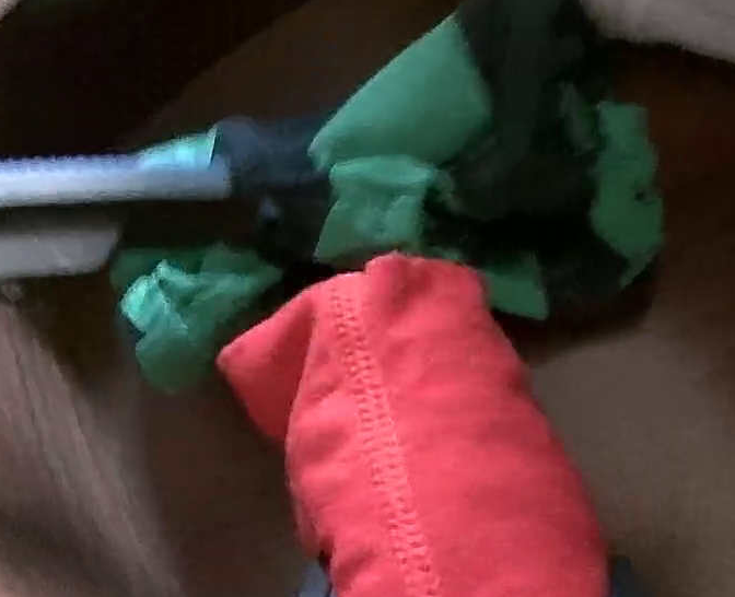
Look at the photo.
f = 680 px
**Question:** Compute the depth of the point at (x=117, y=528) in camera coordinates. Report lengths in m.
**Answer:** 0.174 meters

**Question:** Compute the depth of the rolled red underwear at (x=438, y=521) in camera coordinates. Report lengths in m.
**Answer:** 0.089 meters

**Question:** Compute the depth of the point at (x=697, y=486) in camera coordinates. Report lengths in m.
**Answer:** 0.128 meters

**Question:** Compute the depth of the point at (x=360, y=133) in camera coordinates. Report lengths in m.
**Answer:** 0.147 meters

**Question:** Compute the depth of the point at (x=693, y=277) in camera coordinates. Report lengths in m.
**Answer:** 0.147 meters

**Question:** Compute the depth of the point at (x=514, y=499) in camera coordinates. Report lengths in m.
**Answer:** 0.091 meters

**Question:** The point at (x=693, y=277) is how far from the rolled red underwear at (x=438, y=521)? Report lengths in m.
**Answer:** 0.097 meters

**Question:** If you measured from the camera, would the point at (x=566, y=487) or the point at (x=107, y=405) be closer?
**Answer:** the point at (x=566, y=487)

